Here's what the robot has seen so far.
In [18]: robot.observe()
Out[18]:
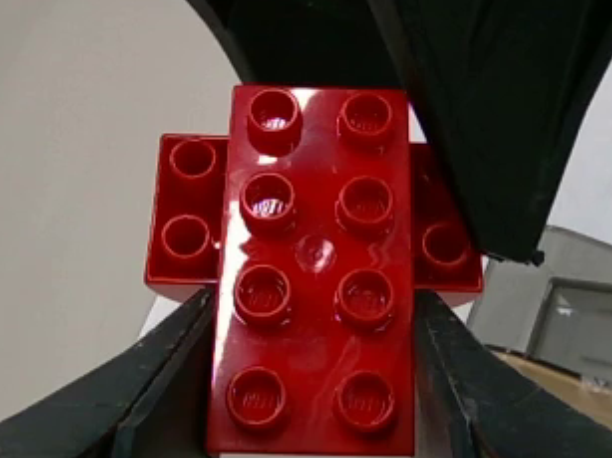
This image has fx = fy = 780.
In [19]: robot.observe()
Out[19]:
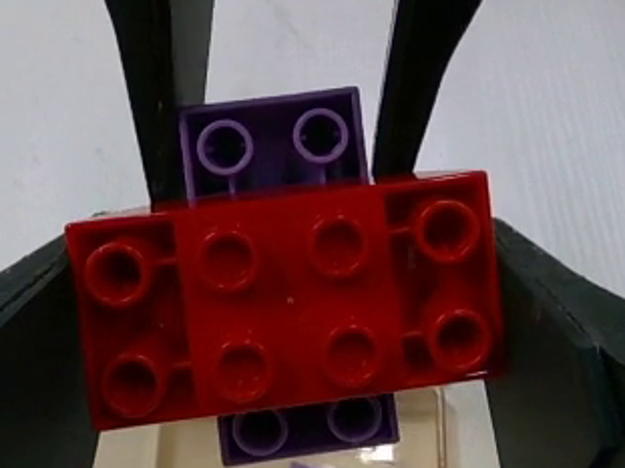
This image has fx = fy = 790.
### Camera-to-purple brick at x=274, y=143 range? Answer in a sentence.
Its depth is about 137 mm.

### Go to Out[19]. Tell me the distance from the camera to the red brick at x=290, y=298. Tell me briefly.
Somewhere near 118 mm.

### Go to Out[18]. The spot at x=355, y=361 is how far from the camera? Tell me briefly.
121 mm, roughly.

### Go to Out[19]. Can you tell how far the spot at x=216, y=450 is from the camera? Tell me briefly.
Maybe 404 mm.

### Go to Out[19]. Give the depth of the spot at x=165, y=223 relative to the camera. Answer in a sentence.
It's 119 mm away.

